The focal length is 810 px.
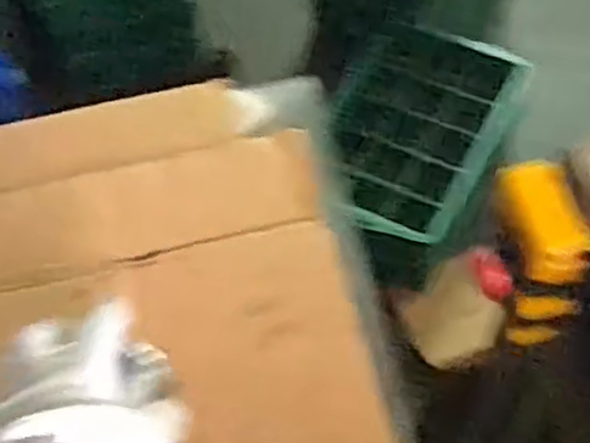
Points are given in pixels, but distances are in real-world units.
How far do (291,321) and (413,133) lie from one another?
103.9 cm

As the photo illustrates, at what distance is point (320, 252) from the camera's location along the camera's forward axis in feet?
2.193

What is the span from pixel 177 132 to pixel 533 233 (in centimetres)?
37.0

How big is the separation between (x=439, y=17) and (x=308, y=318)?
4.001ft

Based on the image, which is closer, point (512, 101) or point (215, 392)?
point (215, 392)

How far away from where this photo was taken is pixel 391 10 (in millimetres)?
1648

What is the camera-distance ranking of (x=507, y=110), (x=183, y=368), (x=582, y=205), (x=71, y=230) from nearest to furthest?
(x=582, y=205)
(x=183, y=368)
(x=71, y=230)
(x=507, y=110)

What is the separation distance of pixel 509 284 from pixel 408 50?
1142 millimetres

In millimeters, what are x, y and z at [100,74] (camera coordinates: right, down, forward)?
(-402, -303, 1685)

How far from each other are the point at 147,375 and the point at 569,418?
14.96 inches

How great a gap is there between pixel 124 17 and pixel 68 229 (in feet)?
3.355

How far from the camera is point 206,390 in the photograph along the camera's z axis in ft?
1.973

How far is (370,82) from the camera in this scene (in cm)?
165.0

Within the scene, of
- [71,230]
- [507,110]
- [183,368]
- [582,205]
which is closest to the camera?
[582,205]

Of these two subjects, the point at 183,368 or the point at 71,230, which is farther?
the point at 71,230

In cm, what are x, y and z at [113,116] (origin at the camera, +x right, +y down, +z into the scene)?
(-17.4, -10.1, 78.2)

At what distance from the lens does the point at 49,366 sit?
492 millimetres

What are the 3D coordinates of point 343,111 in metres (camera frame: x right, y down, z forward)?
(0.098, -0.222, 1.638)

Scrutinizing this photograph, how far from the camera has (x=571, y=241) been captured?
0.537 meters

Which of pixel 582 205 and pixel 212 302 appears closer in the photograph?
pixel 582 205

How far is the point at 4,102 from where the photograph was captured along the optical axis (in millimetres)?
998

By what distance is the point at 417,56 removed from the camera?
65.30 inches

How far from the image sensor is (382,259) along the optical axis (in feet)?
4.669
